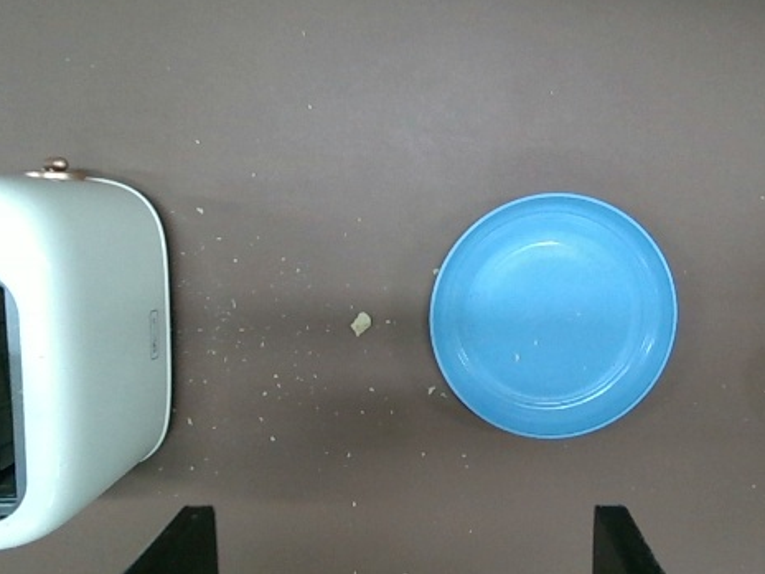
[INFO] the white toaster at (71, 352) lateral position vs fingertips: 21.0 centimeters left
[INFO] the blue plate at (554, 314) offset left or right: 9.8 centimeters right
